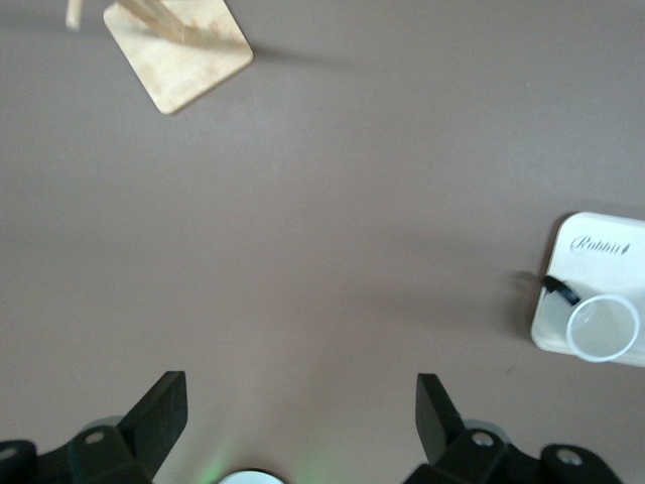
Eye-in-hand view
The camera is separated from the point at (500, 45) by 54.5 cm.
In camera coordinates, the point at (532, 80) has a depth of 55.2 cm.
The distance between the lens and the point at (29, 28) is 56.1 cm.
The point at (548, 306) sits 60.1 cm from the camera.
Looking through the camera, the point at (293, 168) is about 58.5 cm away.
The range from the camera to the point at (119, 161) is 59.1 cm.
